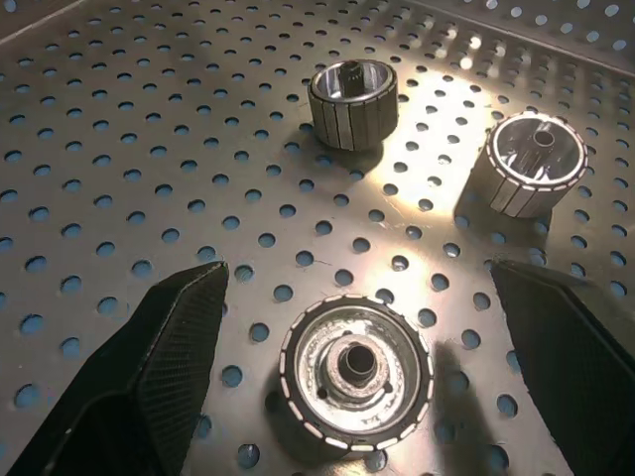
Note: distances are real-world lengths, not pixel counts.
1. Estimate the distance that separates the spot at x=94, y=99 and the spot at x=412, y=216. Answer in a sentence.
The real-world distance between the spot at x=94, y=99 and the spot at x=412, y=216 is approximately 15 cm.
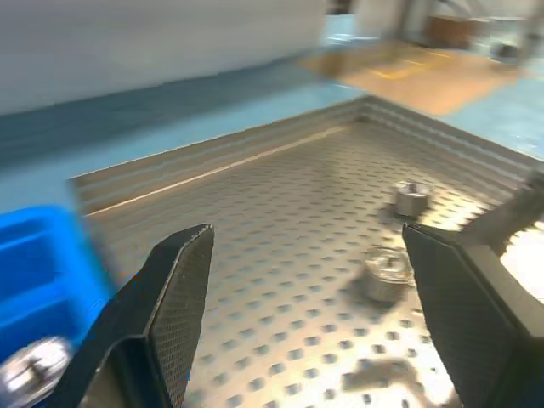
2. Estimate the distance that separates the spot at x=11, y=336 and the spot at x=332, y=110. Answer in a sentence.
The real-world distance between the spot at x=11, y=336 and the spot at x=332, y=110 is approximately 41 cm.
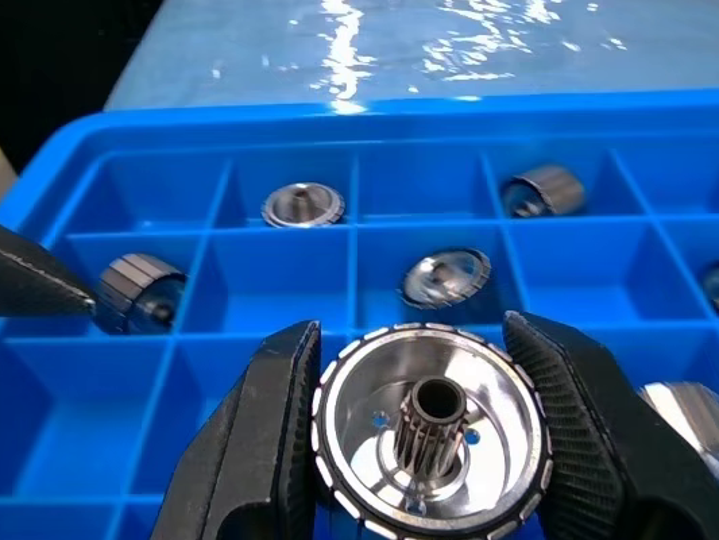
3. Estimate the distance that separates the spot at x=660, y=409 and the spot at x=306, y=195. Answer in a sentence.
The real-world distance between the spot at x=660, y=409 and the spot at x=306, y=195 is approximately 14 cm.
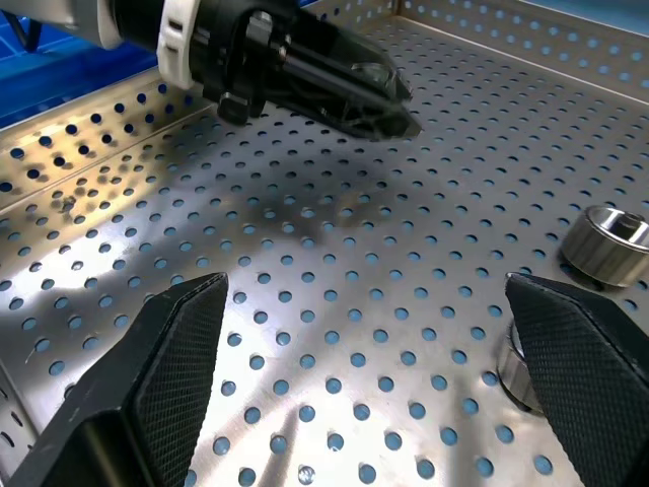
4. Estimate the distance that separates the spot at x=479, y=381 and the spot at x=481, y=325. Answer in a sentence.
The real-world distance between the spot at x=479, y=381 and the spot at x=481, y=325 is approximately 3 cm.
